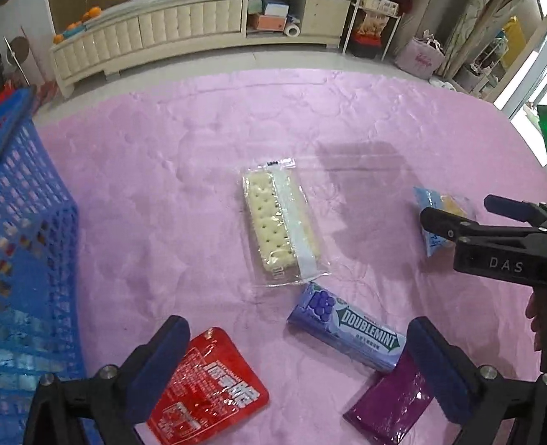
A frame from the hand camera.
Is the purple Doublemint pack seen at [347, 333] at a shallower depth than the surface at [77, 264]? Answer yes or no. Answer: yes
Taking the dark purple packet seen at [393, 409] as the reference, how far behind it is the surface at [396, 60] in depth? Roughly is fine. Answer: 115 centimetres
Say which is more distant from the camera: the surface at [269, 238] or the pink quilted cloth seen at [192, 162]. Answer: the pink quilted cloth seen at [192, 162]
